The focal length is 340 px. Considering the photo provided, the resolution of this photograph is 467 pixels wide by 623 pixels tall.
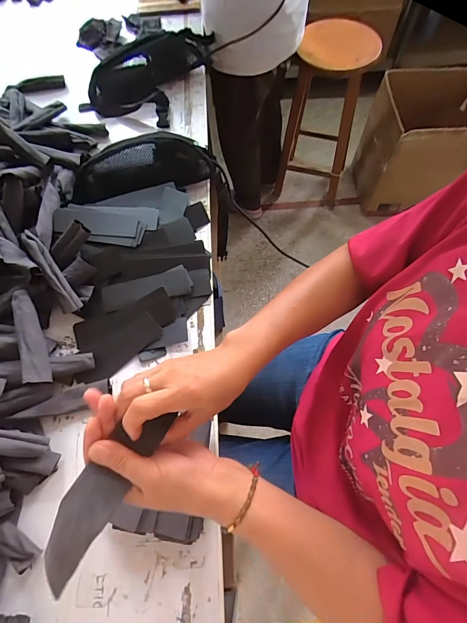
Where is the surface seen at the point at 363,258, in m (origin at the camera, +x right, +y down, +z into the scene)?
(0.152, -0.062, 0.403)

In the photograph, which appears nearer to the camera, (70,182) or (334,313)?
(334,313)

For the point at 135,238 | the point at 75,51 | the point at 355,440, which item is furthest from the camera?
the point at 75,51

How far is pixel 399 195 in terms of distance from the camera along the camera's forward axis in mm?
1445

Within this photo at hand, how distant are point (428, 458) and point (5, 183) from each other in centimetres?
70.6

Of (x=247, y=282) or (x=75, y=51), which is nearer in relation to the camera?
(x=75, y=51)

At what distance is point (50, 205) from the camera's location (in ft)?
2.017

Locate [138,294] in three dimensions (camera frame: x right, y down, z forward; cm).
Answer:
(-16.4, -3.0, 59.3)

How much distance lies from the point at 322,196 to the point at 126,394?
5.306 ft

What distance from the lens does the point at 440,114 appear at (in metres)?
1.419

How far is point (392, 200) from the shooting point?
147.9 cm

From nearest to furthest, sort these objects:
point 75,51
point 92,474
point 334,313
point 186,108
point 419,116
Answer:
1. point 92,474
2. point 334,313
3. point 186,108
4. point 75,51
5. point 419,116

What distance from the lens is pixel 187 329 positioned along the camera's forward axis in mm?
589

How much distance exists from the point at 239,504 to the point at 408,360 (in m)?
0.203

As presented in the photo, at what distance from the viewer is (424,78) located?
1.306 meters

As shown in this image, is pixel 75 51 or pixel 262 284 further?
pixel 262 284

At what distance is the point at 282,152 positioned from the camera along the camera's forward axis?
159.0 centimetres

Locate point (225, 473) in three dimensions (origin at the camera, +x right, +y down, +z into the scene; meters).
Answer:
(-0.008, 0.160, 0.340)

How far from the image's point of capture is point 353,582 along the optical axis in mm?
317

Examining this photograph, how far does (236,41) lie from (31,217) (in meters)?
0.695

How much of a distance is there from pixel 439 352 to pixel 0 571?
59.9 centimetres

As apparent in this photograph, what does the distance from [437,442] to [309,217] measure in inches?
59.07

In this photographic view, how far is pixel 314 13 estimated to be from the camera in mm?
1158
